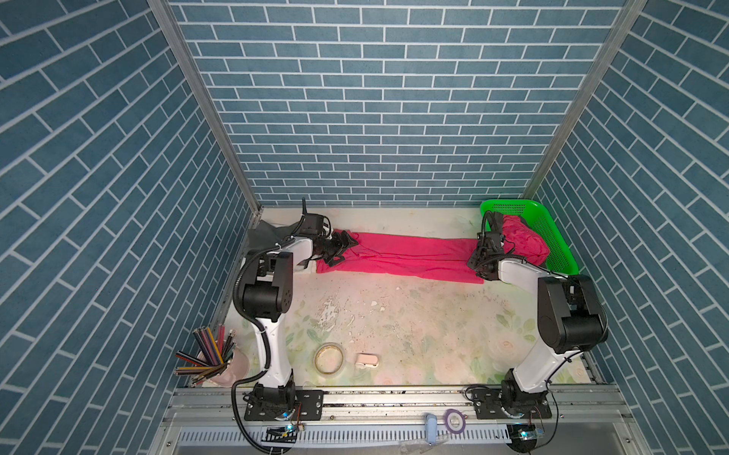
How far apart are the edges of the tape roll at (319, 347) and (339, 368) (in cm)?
8.5
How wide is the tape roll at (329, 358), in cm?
8.1
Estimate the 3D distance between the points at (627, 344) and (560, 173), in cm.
58.6
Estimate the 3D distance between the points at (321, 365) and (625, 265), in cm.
89.0
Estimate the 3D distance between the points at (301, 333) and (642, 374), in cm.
92.9
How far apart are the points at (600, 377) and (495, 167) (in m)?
0.778
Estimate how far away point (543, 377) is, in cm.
59.0
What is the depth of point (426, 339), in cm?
87.1
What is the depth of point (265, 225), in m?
1.079
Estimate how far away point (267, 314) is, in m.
0.568
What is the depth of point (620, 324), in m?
0.772
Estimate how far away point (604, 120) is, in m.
0.822
